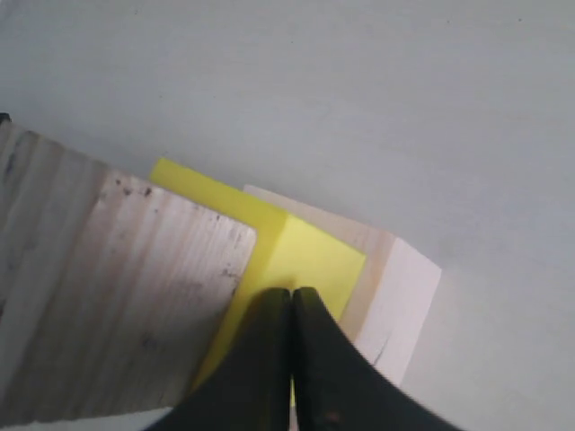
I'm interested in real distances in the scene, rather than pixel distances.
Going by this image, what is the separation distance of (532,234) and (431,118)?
83 mm

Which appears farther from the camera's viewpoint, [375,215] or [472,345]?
[375,215]

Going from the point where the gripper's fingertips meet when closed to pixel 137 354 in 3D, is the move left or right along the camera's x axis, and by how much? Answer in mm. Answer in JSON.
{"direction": "left", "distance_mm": 34}

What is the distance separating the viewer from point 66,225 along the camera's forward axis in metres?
0.08

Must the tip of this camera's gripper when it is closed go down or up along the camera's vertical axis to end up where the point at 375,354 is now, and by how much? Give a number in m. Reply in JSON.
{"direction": "down", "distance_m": 0.029}

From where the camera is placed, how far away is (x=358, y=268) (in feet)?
0.54

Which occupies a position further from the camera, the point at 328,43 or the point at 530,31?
the point at 328,43

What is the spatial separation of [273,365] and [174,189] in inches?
3.04

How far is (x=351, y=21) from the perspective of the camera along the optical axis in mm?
302

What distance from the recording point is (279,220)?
120 mm

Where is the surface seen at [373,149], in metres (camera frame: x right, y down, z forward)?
(0.052, -0.031, 0.265)

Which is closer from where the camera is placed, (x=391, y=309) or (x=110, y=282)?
(x=110, y=282)

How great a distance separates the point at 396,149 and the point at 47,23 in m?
0.48

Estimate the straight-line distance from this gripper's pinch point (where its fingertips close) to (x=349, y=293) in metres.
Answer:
0.05

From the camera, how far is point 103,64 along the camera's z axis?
44.5 cm

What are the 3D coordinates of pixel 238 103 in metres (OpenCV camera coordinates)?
(-0.036, -0.073, 0.333)

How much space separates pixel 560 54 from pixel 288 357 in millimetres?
219

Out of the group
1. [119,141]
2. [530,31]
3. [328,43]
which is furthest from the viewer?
[119,141]

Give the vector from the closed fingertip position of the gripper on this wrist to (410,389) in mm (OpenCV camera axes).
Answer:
(59, 58, 98)

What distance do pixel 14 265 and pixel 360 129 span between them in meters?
0.22

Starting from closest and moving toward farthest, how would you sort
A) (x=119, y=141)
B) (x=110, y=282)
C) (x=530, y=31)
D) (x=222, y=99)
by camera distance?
1. (x=110, y=282)
2. (x=530, y=31)
3. (x=222, y=99)
4. (x=119, y=141)

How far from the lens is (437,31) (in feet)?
0.88

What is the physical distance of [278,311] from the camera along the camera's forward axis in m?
0.10

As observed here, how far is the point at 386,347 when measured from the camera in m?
0.19

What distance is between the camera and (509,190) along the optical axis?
22.1 centimetres

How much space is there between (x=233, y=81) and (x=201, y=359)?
265mm

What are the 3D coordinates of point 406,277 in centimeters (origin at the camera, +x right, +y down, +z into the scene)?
(5.0, 3.2, 18.6)
